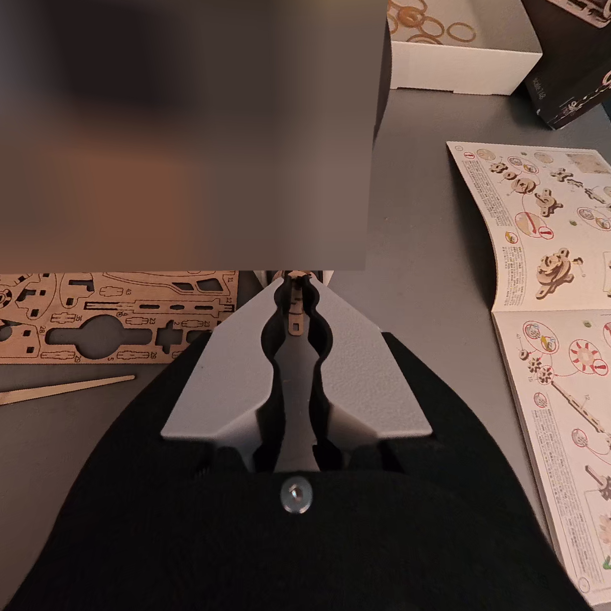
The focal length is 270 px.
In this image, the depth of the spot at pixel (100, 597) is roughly 4 centimeters.
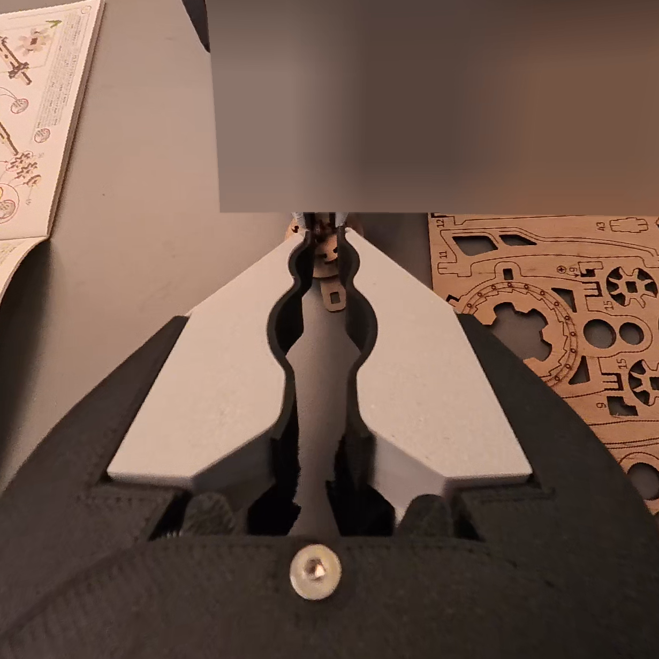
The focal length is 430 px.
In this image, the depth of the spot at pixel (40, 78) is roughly 21 centimeters.
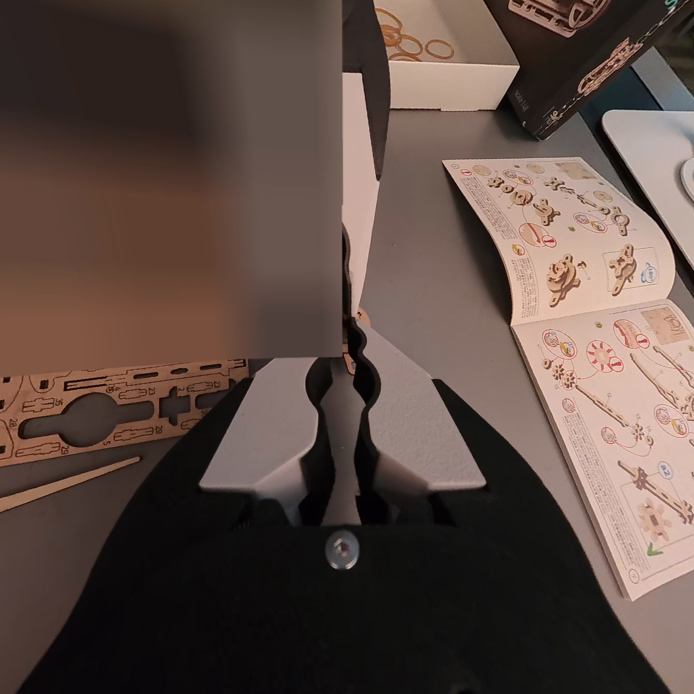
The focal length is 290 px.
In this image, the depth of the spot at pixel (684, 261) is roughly 24 centimeters.
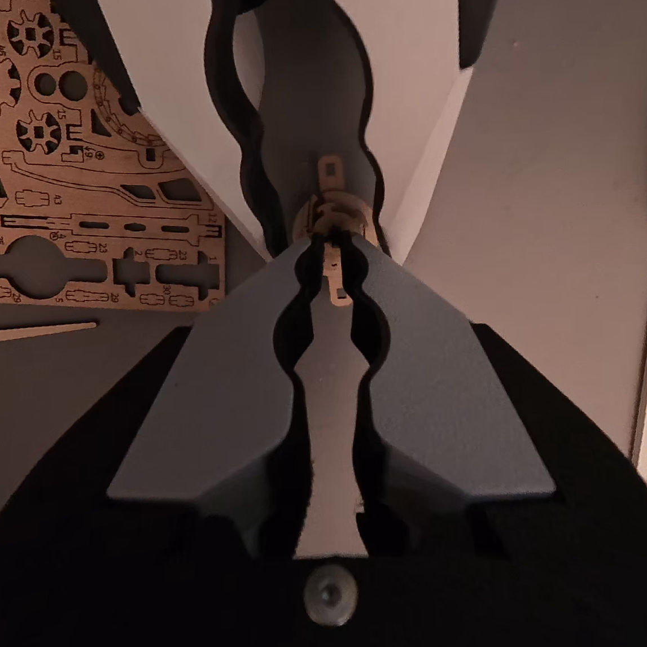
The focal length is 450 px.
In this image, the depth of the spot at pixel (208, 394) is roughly 8 centimeters.
